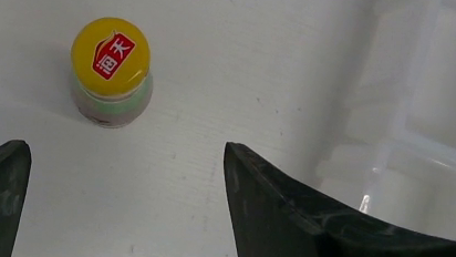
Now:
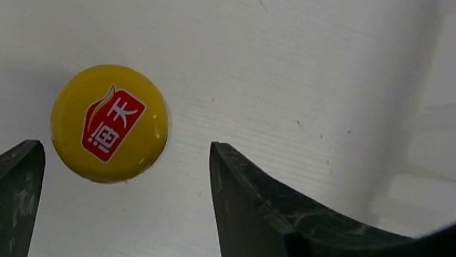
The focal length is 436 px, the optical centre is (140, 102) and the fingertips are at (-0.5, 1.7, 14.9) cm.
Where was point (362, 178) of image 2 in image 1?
[309, 147]
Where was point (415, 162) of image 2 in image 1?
[350, 133]
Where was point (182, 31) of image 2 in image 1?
[163, 20]
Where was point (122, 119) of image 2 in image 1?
[119, 52]
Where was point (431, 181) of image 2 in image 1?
[359, 145]
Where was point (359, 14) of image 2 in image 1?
[309, 12]
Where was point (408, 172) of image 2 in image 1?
[346, 142]
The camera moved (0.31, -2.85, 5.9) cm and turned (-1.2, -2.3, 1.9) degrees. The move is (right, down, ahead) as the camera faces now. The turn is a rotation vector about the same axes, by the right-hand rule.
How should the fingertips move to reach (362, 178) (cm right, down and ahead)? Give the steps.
Same point in image 1: (309, 147)
Lens distortion: small
Corrected for the turn = (309, 147) rotated by (1.2, 2.3, -1.9) degrees = (330, 132)
Shift in y = 132 − 178 = -46 px
Pixels from centre = 132 − 102 = 30 px
Depth = (focal length × move down − pixels from centre × move ahead) / shift = (436 × (-2.85) − 30 × 5.9) / (-46) = (-1242.6 − 177) / (-46) = -1419.6 / (-46) = 30.9 cm
Right of the camera ≈ 15.9 cm
Down from the camera ≈ 5.4 cm
Offset = (right, down, depth) − fingertips = (15.9, 5.4, 30.9) − (-0.5, 1.7, 14.9) = (16.4, 3.7, 16.0) cm
Would the fingertips close on that exact spot? no
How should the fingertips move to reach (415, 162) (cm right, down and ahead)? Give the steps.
Same point in image 1: (350, 133)
Lens distortion: small
Corrected for the turn = (350, 133) rotated by (1.2, 2.3, -1.9) degrees = (373, 117)
Shift in y = 117 − 162 = -45 px
Pixels from centre = 117 − 102 = 15 px
Depth = (focal length × move down − pixels from centre × move ahead) / shift = (436 × (-2.85) − 15 × 5.9) / (-45) = (-1242.6 − 88.5) / (-45) = -1331.1 / (-45) = 29.6 cm
Right of the camera ≈ 19.0 cm
Down from the camera ≈ 4.1 cm
Offset = (right, down, depth) − fingertips = (19.0, 4.1, 29.6) − (-0.5, 1.7, 14.9) = (19.5, 2.4, 14.7) cm
Would the fingertips close on that exact spot? no
